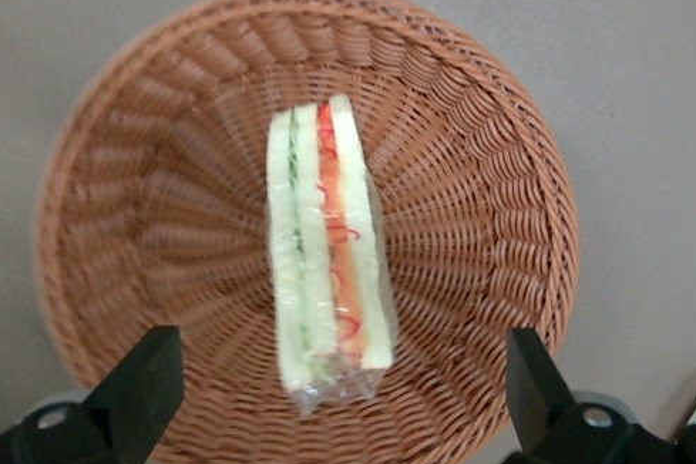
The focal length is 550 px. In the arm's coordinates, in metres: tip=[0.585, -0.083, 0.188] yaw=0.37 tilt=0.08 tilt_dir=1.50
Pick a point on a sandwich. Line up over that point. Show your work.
Sandwich: pixel (328, 238)
Going straight down, the gripper lands at: (355, 251)
Gap right in the picture ≈ -0.014 m
Gap up in the picture ≈ 0.006 m
Picture right, in the arm's axes = (cos(yaw), sin(yaw)) = (cos(0.37), sin(0.37)) = (0.932, 0.362)
Picture up, in the arm's axes = (-sin(yaw), cos(yaw)) = (-0.362, 0.932)
Move = gap right × picture right + gap up × picture up = -0.014 × (0.932, 0.362) + 0.006 × (-0.362, 0.932) = (-0.015, 0.001) m
New position = tip + move = (0.585, -0.083) + (-0.015, 0.001) = (0.570, -0.082) m
Distance to move = √((-0.015)² + 0.001²) = 0.015 m
Lined up before the move (within 0.02 m)? 0.015 < 0.02, so yes
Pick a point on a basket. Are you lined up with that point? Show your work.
Basket: pixel (500, 167)
Going straight down, the gripper lands at: (355, 251)
Gap right in the picture ≈ 0.082 m
Gap up in the picture ≈ 0.032 m
Picture right, in the arm's axes = (cos(yaw), sin(yaw)) = (cos(0.37), sin(0.37)) = (0.932, 0.362)
Picture up, in the arm's axes = (-sin(yaw), cos(yaw)) = (-0.362, 0.932)
Move = gap right × picture right + gap up × picture up = 0.082 × (0.932, 0.362) + 0.032 × (-0.362, 0.932) = (0.065, 0.060) m
New position = tip + move = (0.585, -0.083) + (0.065, 0.060) = (0.650, -0.023) m
Distance to move = √(0.065² + 0.060²) = 0.088 m
Lined up (within 0.02 m)? 0.088 ≥ 0.02, so no
